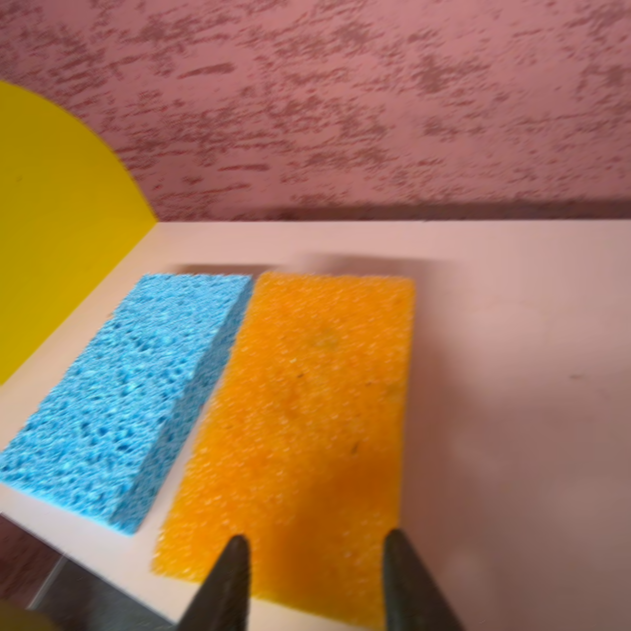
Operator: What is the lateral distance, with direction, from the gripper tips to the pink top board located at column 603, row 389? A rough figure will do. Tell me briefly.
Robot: I'd say 10 centimetres right.
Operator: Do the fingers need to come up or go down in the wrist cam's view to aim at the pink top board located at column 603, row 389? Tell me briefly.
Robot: Go up.
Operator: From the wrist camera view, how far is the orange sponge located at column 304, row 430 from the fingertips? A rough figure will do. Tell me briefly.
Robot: Looks like 4 centimetres.
